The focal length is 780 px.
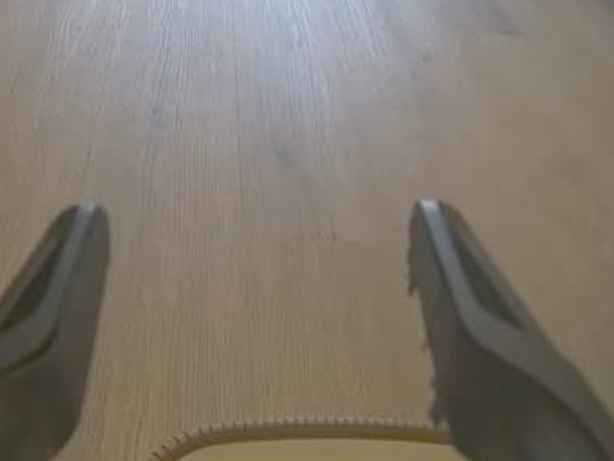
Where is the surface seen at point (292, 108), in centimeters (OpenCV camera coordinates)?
(-2.2, -17.2, 107.7)

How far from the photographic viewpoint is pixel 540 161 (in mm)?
1089

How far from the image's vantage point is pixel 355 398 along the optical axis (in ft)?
2.385

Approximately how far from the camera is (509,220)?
97.2 centimetres

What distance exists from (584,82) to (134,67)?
745 millimetres

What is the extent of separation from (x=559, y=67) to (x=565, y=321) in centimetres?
62.9

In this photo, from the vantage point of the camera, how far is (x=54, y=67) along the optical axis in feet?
3.469

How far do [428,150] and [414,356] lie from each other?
0.370 m

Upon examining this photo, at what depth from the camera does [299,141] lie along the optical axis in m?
1.019

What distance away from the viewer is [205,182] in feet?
3.034

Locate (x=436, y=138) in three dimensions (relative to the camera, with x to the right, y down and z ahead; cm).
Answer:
(17.9, -13.0, 108.3)

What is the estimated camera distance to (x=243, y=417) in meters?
0.692

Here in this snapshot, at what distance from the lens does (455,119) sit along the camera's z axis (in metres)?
1.134

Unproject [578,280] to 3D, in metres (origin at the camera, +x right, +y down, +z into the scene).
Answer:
(0.309, 0.055, 0.912)

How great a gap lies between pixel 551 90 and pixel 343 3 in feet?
1.295

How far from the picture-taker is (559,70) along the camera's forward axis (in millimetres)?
1321
